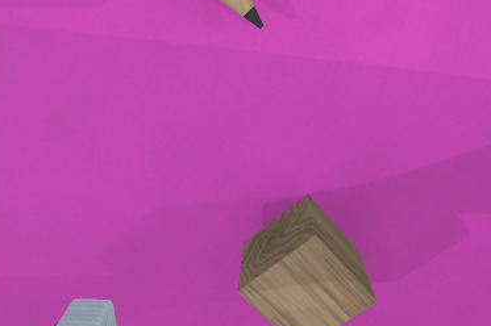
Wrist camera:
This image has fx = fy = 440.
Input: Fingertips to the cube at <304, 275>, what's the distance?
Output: 0.013 m
